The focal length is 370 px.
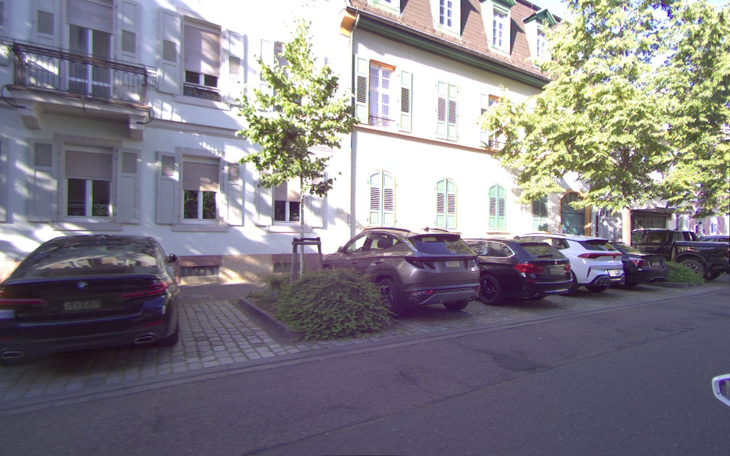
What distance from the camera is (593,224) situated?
21547 millimetres

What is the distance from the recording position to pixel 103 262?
415 cm

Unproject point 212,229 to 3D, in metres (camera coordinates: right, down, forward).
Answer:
(-4.57, -0.04, 11.01)

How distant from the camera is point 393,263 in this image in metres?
6.75

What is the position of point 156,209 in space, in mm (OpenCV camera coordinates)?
(-5770, -553, 10233)

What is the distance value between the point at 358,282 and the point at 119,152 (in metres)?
7.76

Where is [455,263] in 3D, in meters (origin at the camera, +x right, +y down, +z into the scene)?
(1.58, 0.56, 6.73)

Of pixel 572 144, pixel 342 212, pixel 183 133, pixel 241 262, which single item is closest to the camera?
pixel 183 133

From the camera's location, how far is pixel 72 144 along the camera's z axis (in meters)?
9.47

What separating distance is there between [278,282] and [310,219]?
16.9ft

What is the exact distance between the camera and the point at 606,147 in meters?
14.0

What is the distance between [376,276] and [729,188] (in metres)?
23.6

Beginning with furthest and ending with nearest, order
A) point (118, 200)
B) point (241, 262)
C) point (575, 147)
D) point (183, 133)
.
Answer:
point (575, 147)
point (241, 262)
point (183, 133)
point (118, 200)

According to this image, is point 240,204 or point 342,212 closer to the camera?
point 240,204

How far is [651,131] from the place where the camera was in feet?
38.6

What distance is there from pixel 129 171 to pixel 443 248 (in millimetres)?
8532

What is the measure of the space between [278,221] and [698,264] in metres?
14.8

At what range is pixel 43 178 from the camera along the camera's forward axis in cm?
903

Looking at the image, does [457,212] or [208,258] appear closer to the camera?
[208,258]

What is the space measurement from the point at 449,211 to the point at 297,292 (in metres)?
10.7

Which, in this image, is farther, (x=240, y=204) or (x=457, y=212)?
(x=457, y=212)

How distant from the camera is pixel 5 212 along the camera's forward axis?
8.68 meters

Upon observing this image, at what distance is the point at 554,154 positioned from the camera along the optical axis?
44.9 ft
